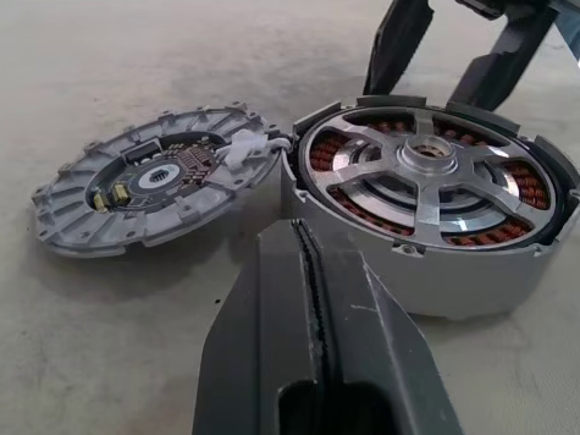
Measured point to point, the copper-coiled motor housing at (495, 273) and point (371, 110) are 0.07 m apart.
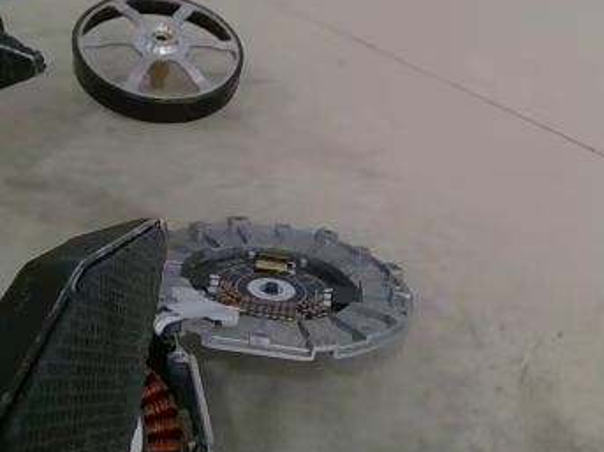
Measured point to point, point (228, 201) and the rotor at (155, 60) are 0.07 m apart.
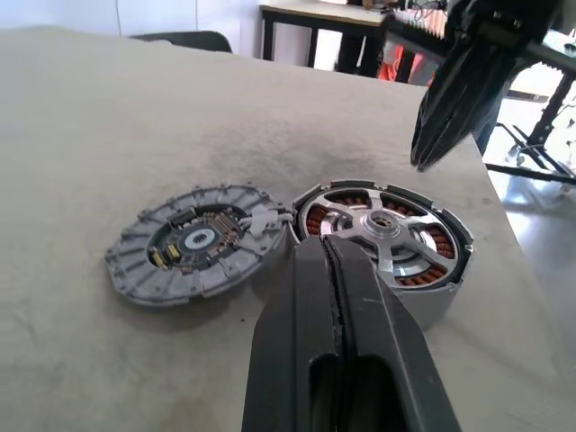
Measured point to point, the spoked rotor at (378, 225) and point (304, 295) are 0.10 m apart.
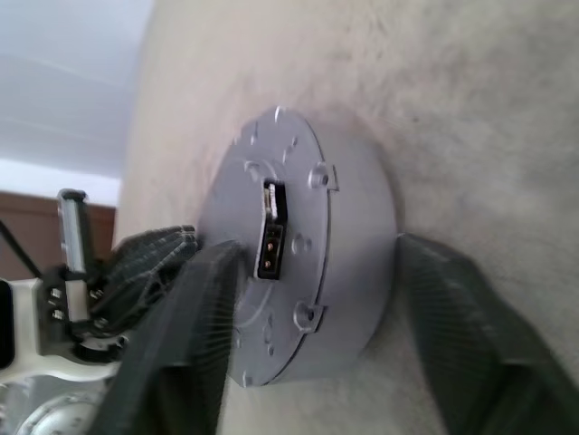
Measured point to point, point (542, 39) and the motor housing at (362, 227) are 0.06 m apart.
